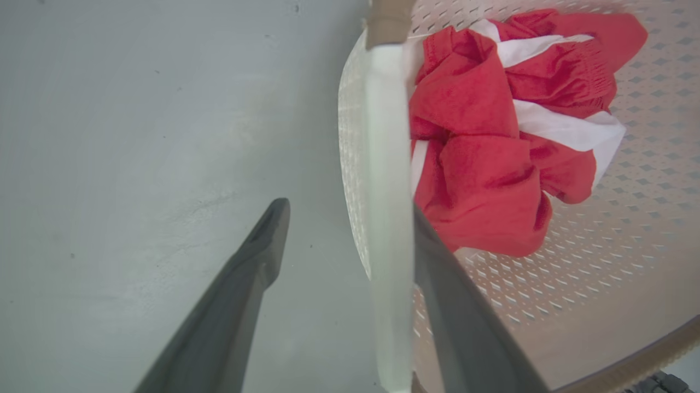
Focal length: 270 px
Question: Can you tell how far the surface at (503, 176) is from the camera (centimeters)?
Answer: It's roughly 18.2 centimeters from the lens.

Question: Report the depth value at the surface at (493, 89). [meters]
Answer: About 0.188 meters.

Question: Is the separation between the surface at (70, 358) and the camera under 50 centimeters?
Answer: yep

